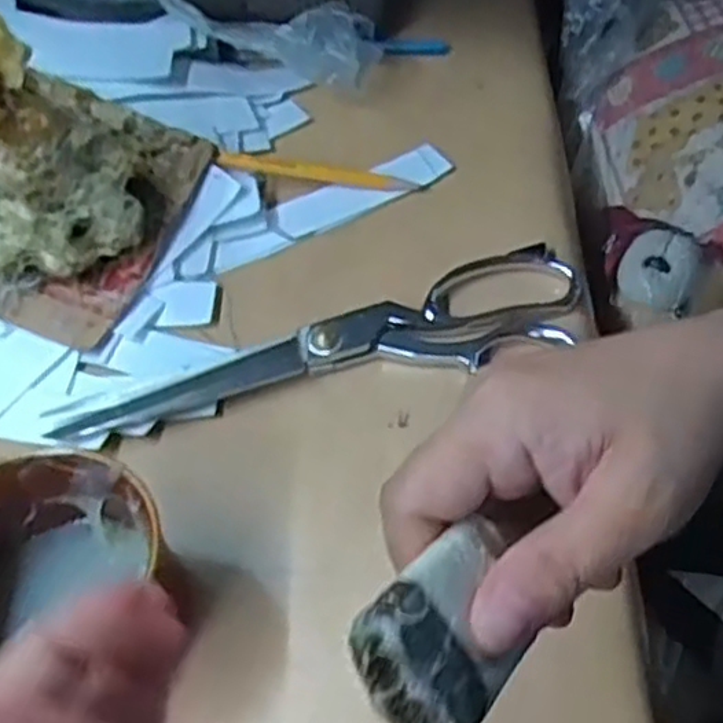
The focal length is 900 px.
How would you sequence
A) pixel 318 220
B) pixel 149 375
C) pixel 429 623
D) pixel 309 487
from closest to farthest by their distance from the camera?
1. pixel 429 623
2. pixel 309 487
3. pixel 149 375
4. pixel 318 220

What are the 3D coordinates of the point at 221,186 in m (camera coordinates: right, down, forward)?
(-0.067, -0.087, 0.476)

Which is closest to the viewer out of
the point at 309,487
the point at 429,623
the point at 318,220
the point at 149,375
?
the point at 429,623

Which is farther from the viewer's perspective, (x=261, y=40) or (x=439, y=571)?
(x=261, y=40)

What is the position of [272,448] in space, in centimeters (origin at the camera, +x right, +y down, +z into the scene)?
(-3.7, 3.9, 39.9)

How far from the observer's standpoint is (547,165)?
0.497m

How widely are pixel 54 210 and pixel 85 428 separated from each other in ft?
0.318

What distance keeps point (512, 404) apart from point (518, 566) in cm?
4.0

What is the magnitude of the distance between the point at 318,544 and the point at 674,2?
0.419 m

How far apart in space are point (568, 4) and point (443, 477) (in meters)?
0.438

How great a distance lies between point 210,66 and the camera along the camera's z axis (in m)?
0.536

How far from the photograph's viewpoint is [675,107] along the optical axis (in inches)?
20.49

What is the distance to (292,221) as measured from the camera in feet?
1.566

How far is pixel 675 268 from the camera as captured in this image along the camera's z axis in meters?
0.443

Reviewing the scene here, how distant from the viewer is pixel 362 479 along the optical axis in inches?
15.18

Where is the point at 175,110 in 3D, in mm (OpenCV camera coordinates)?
(-95, -132, 507)

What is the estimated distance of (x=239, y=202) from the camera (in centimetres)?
47.5

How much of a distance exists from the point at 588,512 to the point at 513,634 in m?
0.034

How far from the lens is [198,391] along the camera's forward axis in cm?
42.1

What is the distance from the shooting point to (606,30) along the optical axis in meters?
0.541

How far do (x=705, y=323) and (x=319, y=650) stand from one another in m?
0.197

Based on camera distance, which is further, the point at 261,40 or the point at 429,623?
the point at 261,40
